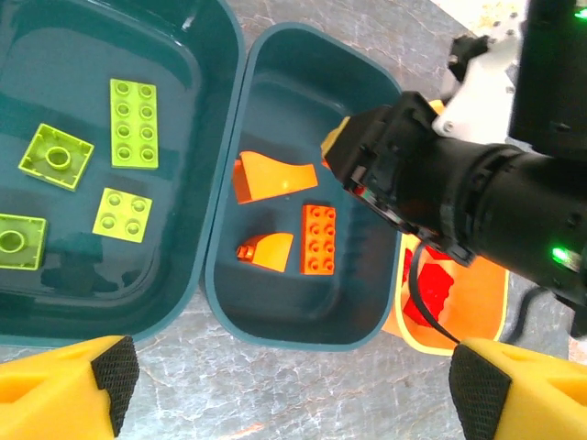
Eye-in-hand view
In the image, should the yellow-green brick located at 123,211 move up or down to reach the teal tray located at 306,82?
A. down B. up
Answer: B
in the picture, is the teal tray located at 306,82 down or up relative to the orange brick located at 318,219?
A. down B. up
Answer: B
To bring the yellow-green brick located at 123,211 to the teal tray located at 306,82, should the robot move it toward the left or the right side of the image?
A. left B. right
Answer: B
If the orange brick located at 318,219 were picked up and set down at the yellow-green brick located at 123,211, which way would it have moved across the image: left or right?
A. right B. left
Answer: B
